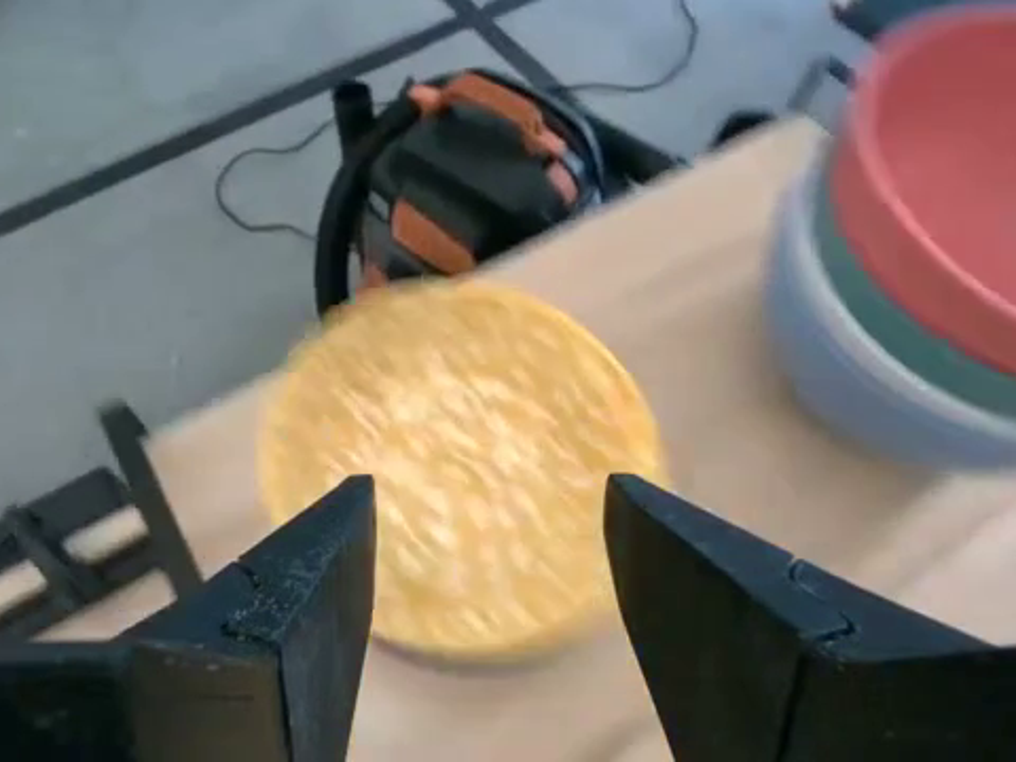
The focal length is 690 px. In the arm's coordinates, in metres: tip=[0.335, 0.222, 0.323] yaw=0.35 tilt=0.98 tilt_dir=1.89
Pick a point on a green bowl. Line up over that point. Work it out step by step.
Green bowl: at (981, 384)
Where the gripper would land: (439, 720)
Offset right in the picture ~ 0.168 m
Offset up in the picture ~ 0.078 m
Picture right, in the arm's axes = (cos(yaw), sin(yaw)) = (cos(0.35), sin(0.35)) = (0.939, 0.343)
Picture up, in the arm's axes = (-sin(yaw), cos(yaw)) = (-0.343, 0.939)
Move = offset right * picture right + offset up * picture up = 0.168 * (0.939, 0.343) + 0.078 * (-0.343, 0.939) = (0.131, 0.131) m
New position = tip + move = (0.335, 0.222) + (0.131, 0.131) = (0.466, 0.353) m
Distance to move = sqrt(0.131**2 + 0.131**2) = 0.185 m
Lined up already (within 0.02 m)? 0.185 >= 0.02, so no
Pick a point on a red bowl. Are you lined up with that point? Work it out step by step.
Red bowl: at (966, 157)
Where the gripper would land: (439, 720)
Offset right in the picture ~ 0.202 m
Offset up in the picture ~ 0.179 m
Picture right, in the arm's axes = (cos(yaw), sin(yaw)) = (cos(0.35), sin(0.35)) = (0.939, 0.343)
Picture up, in the arm's axes = (-sin(yaw), cos(yaw)) = (-0.343, 0.939)
Move = offset right * picture right + offset up * picture up = 0.202 * (0.939, 0.343) + 0.179 * (-0.343, 0.939) = (0.128, 0.237) m
New position = tip + move = (0.335, 0.222) + (0.128, 0.237) = (0.463, 0.459) m
Distance to move = sqrt(0.128**2 + 0.237**2) = 0.269 m
Lined up (within 0.02 m)? 0.269 >= 0.02, so no
